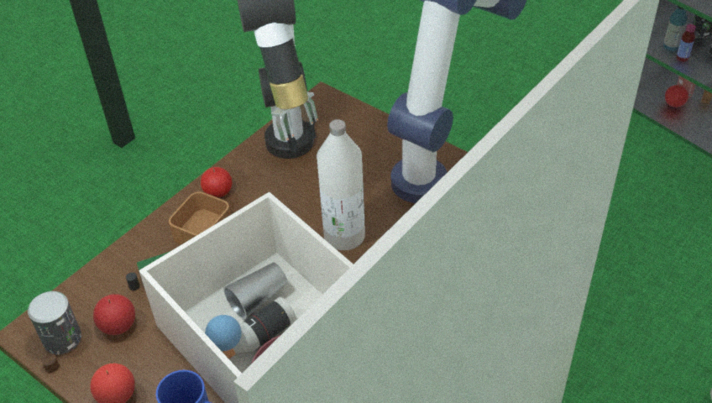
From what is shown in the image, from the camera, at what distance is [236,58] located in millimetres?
3717

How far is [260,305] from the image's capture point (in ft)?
5.739

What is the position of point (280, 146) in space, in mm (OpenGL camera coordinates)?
(-174, 127, -2067)

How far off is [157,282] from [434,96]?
66.0cm

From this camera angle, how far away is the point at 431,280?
1.261 m

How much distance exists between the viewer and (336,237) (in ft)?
6.093

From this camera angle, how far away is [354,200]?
178.8cm

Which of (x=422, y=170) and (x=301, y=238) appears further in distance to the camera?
(x=422, y=170)

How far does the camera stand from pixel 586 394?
2542 millimetres

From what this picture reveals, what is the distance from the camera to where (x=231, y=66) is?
3.678m

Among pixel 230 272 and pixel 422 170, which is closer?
pixel 230 272

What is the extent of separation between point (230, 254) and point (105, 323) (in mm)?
272

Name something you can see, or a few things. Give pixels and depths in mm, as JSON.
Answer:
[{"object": "cup", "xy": [254, 289], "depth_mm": 1731}, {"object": "can", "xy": [54, 322], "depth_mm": 1652}]

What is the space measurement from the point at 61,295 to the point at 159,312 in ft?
0.611

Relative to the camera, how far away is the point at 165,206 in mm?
1993

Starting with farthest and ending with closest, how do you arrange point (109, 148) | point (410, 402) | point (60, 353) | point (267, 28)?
point (109, 148) > point (60, 353) > point (267, 28) > point (410, 402)

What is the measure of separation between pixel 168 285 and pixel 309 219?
0.376 meters

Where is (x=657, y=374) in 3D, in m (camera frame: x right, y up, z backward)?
(0.871, -0.499, -2.581)
